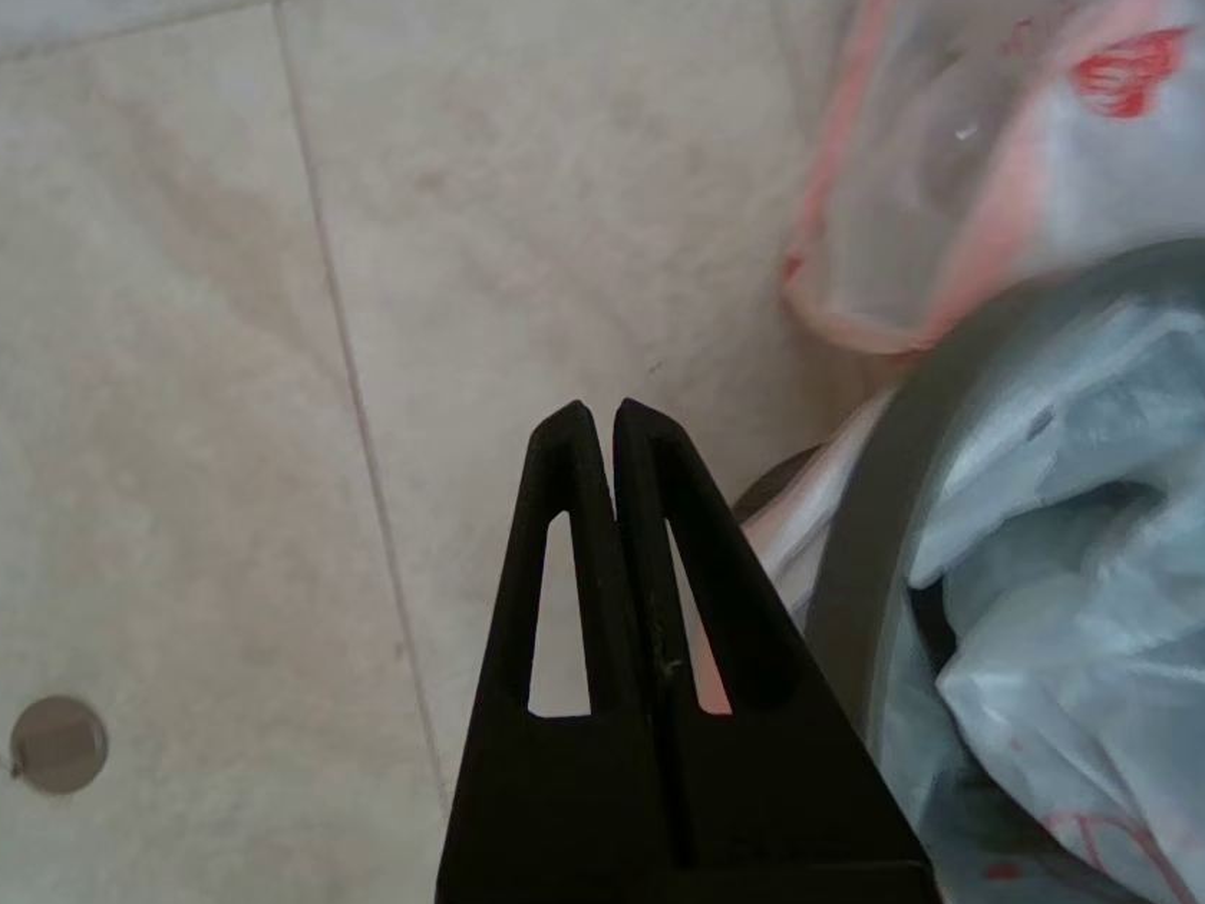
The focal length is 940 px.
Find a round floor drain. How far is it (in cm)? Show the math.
Pixel: (60, 739)
Edges: (58, 696), (58, 794)
Size in pixels = 794 - 696 = 98 px
True size ≈ 6.1 cm
Depth = focal length * true size / size in pixels = 940 * 6.1 / 98 = 58.5 cm
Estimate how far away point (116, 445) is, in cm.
59.0
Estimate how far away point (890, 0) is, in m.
0.502
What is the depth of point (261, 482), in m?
0.585
